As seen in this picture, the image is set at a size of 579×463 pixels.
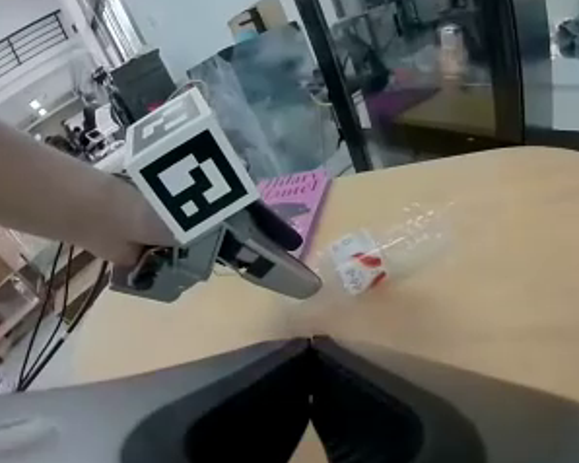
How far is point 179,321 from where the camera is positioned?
1.483 feet

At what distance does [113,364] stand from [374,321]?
0.417 meters

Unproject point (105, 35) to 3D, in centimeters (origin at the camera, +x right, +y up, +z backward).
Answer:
(-331.6, 331.1, -408.5)

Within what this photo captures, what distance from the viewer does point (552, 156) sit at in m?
0.352

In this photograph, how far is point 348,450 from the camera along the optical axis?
3.42 inches

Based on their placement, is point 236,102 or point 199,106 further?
point 236,102

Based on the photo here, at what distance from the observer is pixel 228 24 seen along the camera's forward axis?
1.719 m

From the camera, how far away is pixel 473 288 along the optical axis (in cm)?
28.5

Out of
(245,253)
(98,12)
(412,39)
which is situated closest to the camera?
(245,253)

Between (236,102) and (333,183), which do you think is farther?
(236,102)

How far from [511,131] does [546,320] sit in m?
0.348

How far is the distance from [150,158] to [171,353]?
1.103ft

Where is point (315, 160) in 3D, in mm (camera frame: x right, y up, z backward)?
(149, 406, -1647)

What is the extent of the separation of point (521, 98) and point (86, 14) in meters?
6.667

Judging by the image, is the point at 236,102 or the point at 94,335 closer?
the point at 94,335

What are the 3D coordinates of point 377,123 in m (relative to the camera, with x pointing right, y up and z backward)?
(0.197, 0.240, -0.610)

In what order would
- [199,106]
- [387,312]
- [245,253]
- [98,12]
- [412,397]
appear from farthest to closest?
[98,12]
[387,312]
[245,253]
[199,106]
[412,397]

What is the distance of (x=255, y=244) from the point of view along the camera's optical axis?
0.234 m

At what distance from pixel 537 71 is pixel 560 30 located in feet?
2.185

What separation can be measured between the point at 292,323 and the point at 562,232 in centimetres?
34.7

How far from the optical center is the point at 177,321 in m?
0.454

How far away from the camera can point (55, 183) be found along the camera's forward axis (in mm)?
169

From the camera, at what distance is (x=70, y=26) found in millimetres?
4437
